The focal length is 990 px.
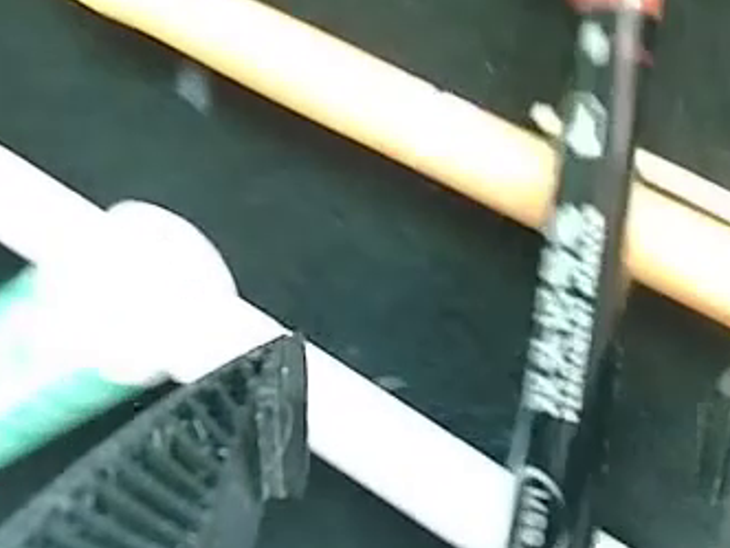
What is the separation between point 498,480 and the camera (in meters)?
0.147

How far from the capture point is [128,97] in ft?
0.567

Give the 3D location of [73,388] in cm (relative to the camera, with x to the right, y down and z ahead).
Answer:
(-4.6, 1.8, 15.7)

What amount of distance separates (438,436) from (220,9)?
76 millimetres

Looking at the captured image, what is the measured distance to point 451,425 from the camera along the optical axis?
156 millimetres

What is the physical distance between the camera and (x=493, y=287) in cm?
15.5

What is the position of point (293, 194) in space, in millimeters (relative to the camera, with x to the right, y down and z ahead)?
(-12, -13, 164)

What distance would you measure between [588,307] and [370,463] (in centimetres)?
4.4

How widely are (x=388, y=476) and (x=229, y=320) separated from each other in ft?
0.117

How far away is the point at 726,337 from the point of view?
0.477 ft

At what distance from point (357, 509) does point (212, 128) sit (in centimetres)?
6.8

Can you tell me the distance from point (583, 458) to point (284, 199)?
6.7cm

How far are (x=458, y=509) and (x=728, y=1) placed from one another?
8.5 cm

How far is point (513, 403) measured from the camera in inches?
6.03

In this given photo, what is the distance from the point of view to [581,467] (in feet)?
0.412

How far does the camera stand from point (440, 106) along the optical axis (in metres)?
0.149

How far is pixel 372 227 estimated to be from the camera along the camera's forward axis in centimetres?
16.0

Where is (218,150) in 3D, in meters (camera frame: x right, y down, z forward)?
(-0.025, -0.021, 0.168)
